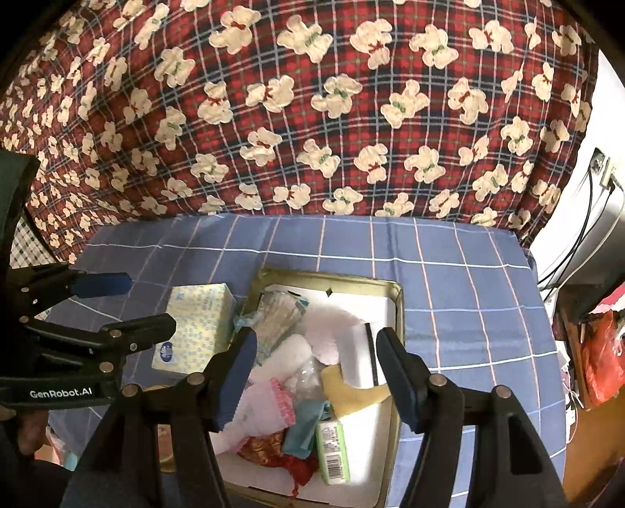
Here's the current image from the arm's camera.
[INFO] the spot at 369,77 camera range: 25.3 cm
[INFO] sensor-to-spot at 302,185 distance: 42.7 cm
[INFO] the spot at 377,82 distance to camera: 26.0 cm
[INFO] farther from viewpoint the spot at 444,310 vs the spot at 243,227: the spot at 243,227
[INFO] closer: the spot at 444,320 or the spot at 298,419: the spot at 298,419
[INFO] Euclidean distance the spot at 369,77 to the spot at 444,320: 37.0 cm
